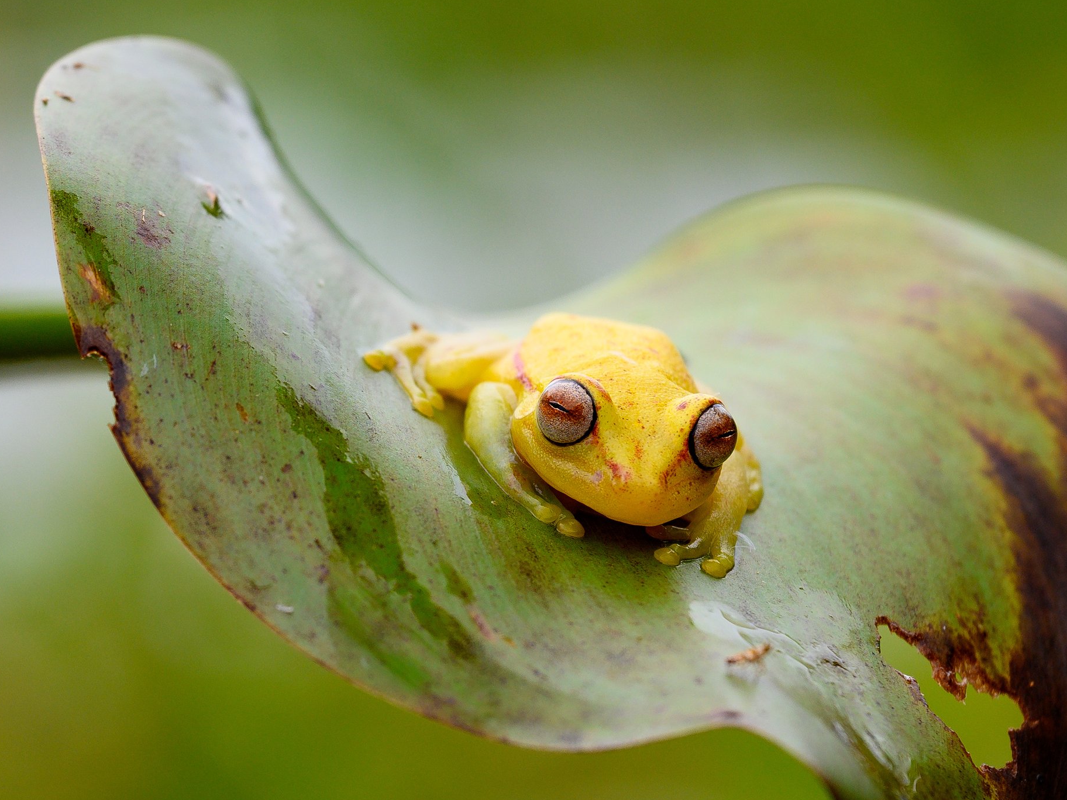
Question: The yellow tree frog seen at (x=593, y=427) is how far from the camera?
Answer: 3in

